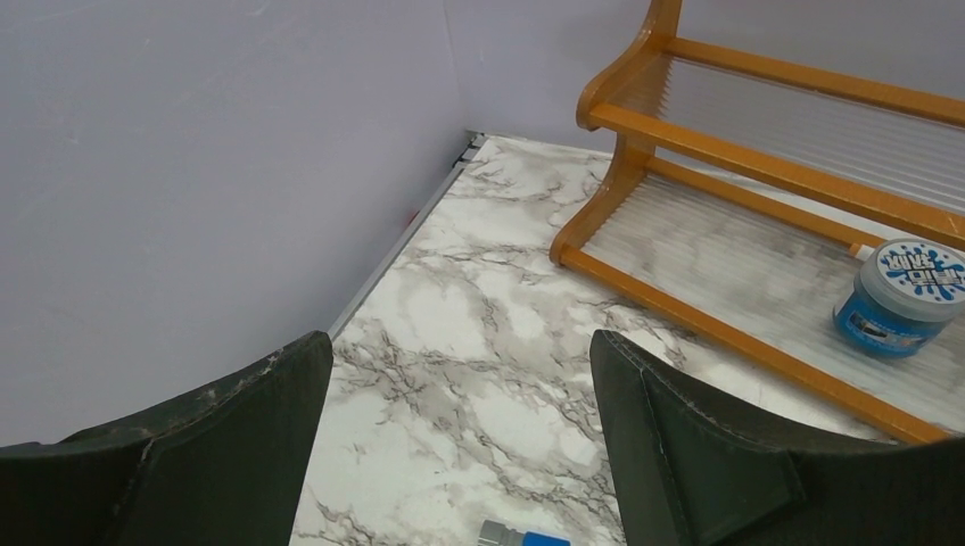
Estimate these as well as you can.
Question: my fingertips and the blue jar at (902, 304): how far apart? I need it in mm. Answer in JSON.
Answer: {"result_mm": 357}

